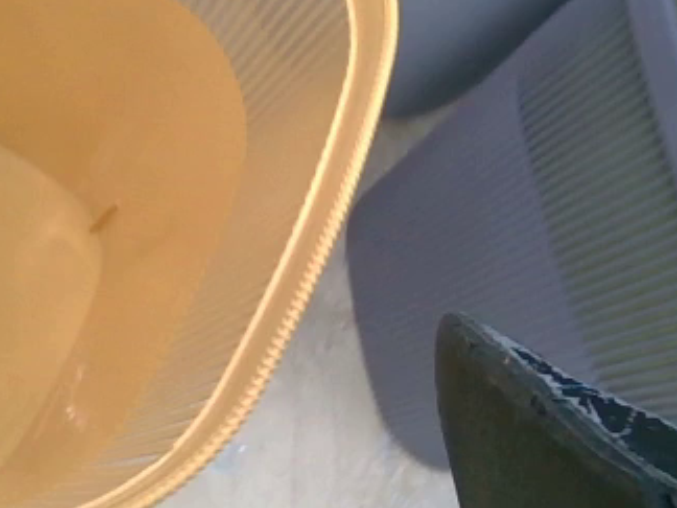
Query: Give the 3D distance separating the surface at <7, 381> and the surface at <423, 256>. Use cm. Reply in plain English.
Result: Roughly 23.8 centimetres in a straight line.
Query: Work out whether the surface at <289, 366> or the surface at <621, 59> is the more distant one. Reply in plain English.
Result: The surface at <289, 366> is more distant.
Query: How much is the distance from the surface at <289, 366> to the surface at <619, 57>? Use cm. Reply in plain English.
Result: Just about 28.0 centimetres.
